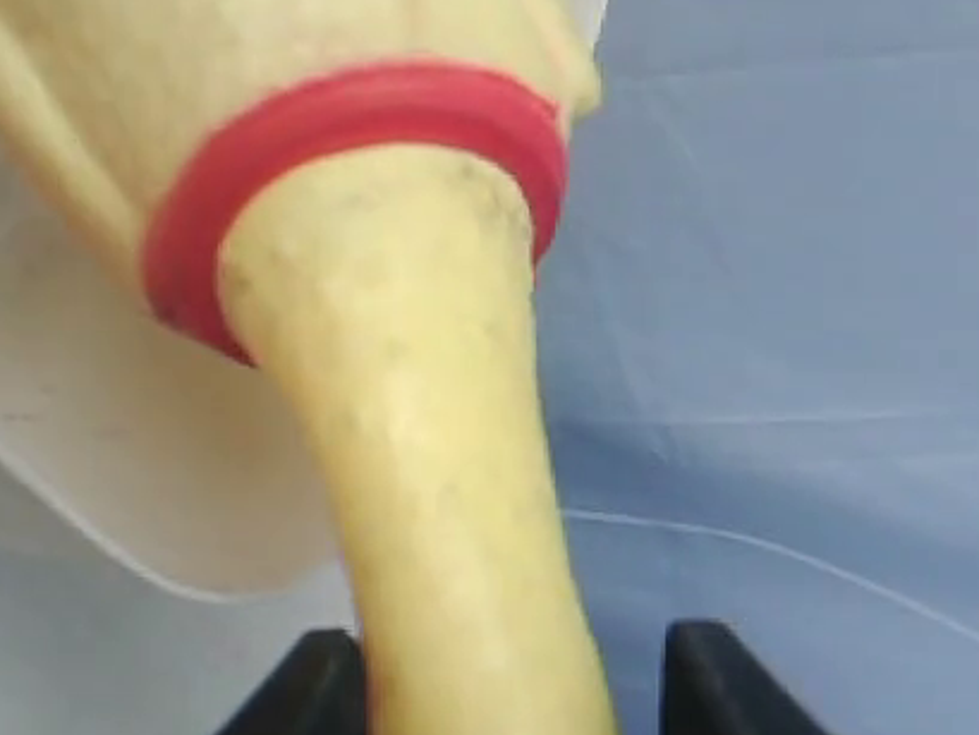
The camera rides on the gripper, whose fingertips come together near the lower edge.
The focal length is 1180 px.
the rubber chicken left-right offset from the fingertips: 2.1 cm left
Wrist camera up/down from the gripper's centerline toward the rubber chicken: up
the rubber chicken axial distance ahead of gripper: 1.6 cm
